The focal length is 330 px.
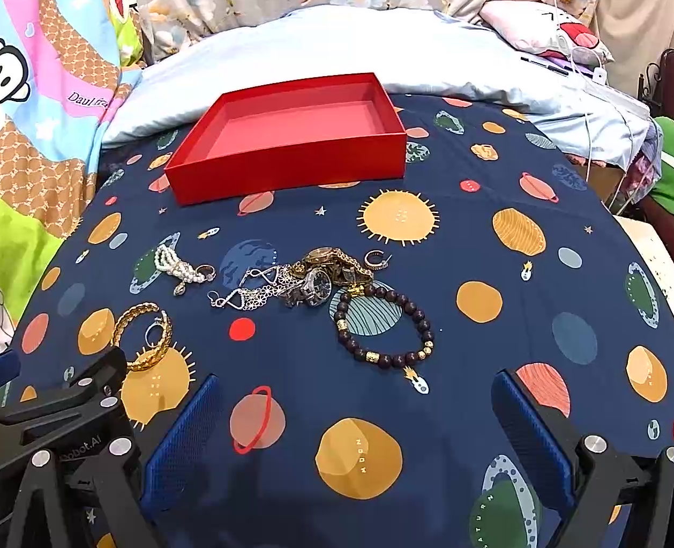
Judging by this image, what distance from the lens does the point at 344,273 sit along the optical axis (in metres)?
0.235

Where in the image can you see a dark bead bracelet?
(383, 325)

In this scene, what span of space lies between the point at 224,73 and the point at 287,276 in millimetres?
569

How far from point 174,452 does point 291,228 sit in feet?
0.757

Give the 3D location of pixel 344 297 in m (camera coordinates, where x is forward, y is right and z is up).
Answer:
(0.230, 0.005, -0.016)

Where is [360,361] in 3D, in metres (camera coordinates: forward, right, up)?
(0.201, 0.014, -0.054)

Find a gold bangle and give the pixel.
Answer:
[144, 333]

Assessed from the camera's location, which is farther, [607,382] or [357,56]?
[357,56]

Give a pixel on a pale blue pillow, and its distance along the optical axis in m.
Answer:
[356, 51], 0.614 m

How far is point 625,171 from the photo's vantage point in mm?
476

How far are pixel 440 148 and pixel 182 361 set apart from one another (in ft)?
1.130

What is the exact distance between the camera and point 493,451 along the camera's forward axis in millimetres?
152

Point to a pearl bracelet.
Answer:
(176, 263)

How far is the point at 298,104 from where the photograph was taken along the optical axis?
47.0cm

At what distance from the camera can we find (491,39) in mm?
788

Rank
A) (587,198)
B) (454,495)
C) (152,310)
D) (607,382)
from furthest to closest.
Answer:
1. (587,198)
2. (152,310)
3. (607,382)
4. (454,495)

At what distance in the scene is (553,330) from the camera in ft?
0.643

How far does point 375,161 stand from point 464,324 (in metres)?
0.176

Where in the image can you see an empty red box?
[292,137]

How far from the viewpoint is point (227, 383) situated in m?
0.198

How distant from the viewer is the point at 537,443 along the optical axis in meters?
0.071
